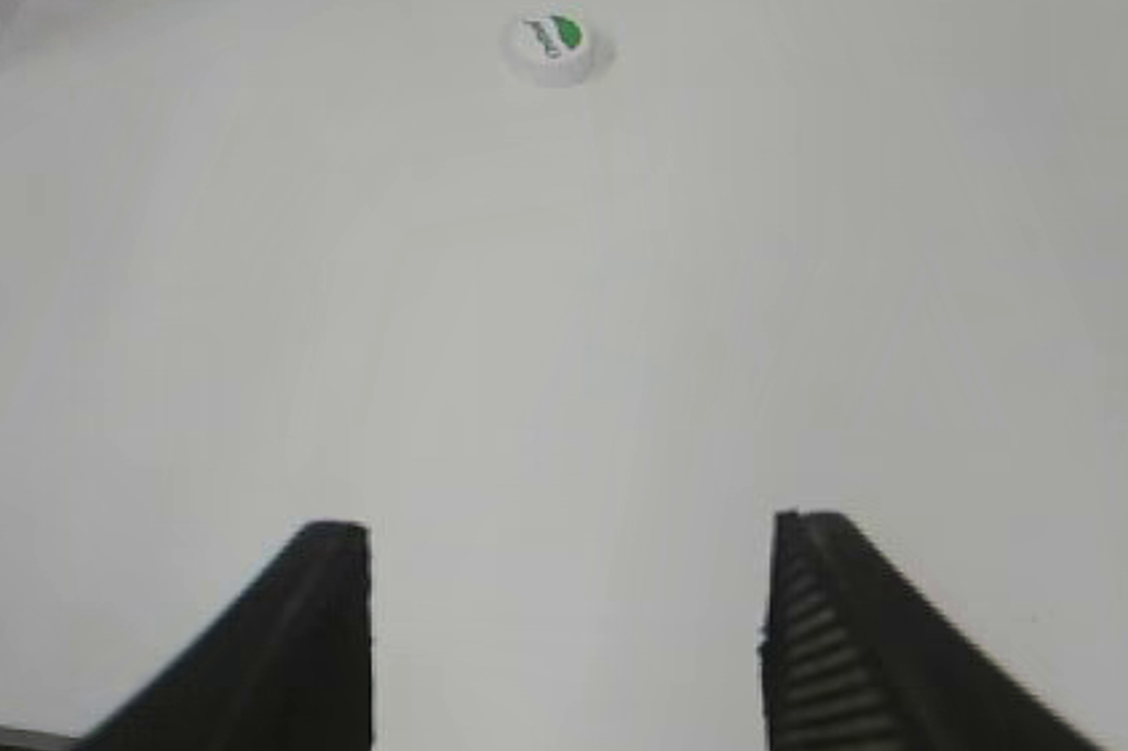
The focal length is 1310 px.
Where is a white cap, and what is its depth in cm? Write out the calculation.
Position in the image: (549, 46)
Endpoints: (506, 50), (592, 50)
Span in the image = 592 − 506 = 86 px
Real span ≈ 3.2 cm
Depth = focal length × real span ÷ span in the image = 1310 × 3.2 ÷ 86 = 48.7 cm
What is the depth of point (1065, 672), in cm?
36.7
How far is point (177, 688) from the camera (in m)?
0.088
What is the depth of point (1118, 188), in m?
0.480
